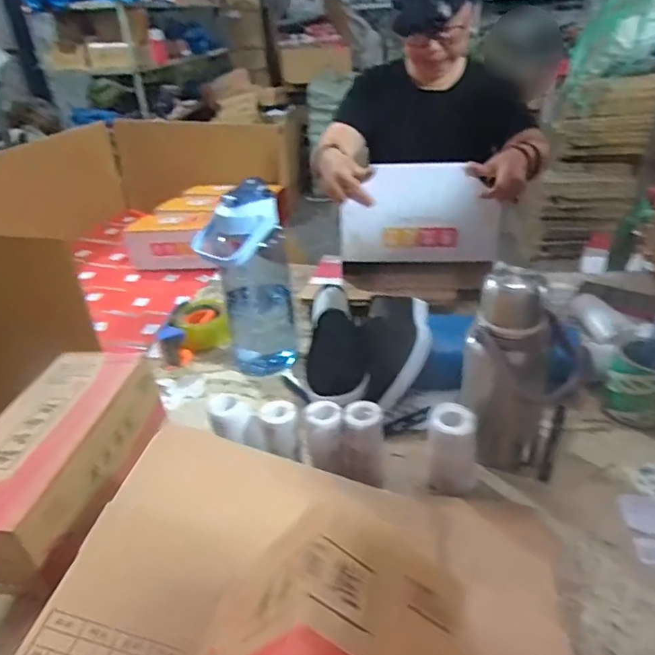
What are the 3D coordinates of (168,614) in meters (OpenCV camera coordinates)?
(-0.119, 0.216, 0.387)

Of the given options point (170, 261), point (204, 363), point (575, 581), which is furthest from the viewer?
point (170, 261)

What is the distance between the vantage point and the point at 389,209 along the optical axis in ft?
3.391

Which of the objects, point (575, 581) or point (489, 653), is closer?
point (489, 653)

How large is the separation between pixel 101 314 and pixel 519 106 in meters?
1.170

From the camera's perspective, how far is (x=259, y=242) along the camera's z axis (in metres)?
0.770

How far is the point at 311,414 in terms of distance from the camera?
2.034 feet

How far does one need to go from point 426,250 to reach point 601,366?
431 millimetres

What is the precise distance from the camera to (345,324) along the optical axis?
813 mm

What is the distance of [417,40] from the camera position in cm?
125.0

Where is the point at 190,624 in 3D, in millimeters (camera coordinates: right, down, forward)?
(-102, 222, 383)

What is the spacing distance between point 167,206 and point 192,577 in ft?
4.554

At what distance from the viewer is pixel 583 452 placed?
0.653 meters

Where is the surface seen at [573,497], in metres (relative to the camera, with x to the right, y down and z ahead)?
(0.285, 0.198, 0.594)

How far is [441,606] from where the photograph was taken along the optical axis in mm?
302

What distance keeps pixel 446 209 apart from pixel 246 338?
463 mm

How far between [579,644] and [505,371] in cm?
27.1

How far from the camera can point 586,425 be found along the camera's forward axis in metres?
0.704

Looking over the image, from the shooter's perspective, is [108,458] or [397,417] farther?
[397,417]

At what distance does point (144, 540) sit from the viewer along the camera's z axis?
1.363ft

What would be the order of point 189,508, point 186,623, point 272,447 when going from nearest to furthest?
point 186,623
point 189,508
point 272,447

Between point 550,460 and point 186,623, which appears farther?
point 550,460

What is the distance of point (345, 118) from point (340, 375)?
0.905 metres
